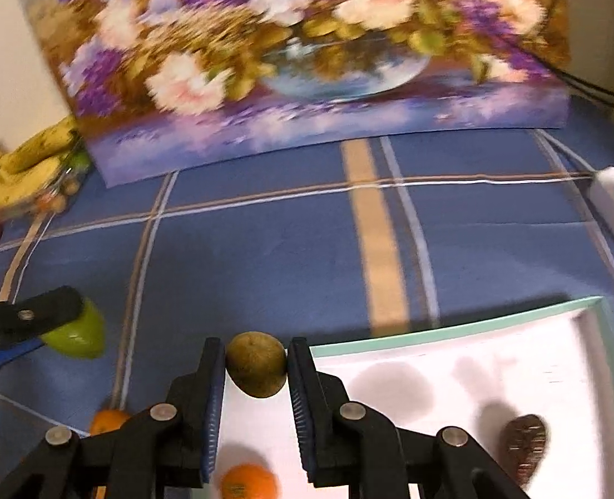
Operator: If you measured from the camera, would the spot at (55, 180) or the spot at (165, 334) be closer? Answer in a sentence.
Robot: The spot at (165, 334) is in front.
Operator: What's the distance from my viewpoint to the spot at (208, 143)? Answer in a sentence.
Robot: That's 0.346m.
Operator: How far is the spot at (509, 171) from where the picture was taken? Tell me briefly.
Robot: 0.294m, roughly.
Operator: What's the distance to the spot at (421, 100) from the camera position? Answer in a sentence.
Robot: I'd say 0.315m.
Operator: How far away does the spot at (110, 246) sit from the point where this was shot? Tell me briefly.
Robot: Close to 0.311m.
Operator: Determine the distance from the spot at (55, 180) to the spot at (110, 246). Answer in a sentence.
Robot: My estimate is 0.150m.
